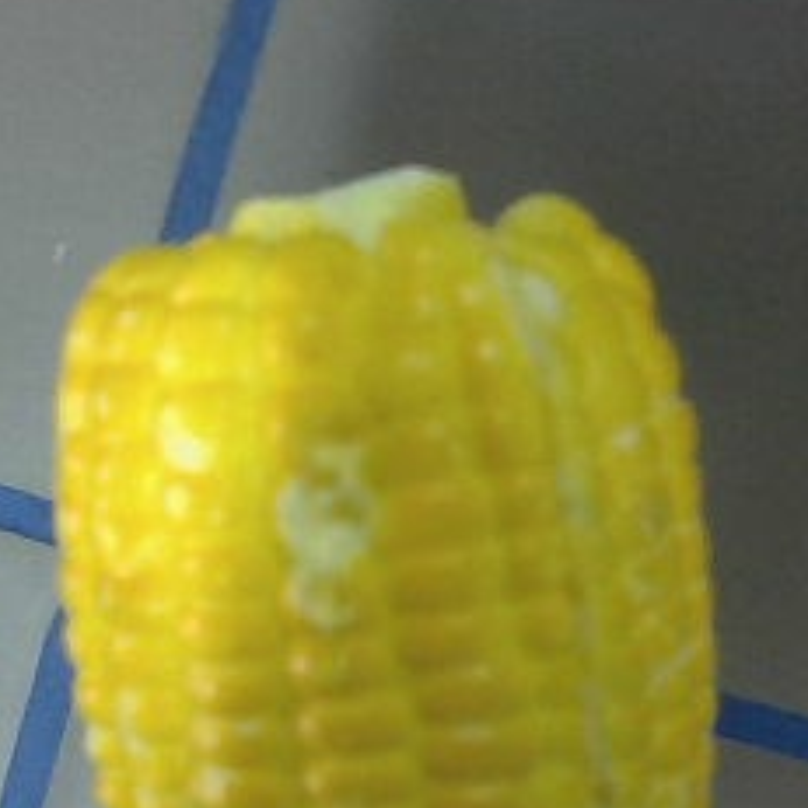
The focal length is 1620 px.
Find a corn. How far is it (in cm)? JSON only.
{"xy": [390, 578], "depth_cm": 10.7}
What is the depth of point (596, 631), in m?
0.112
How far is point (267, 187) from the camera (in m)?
0.354
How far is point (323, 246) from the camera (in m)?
0.112
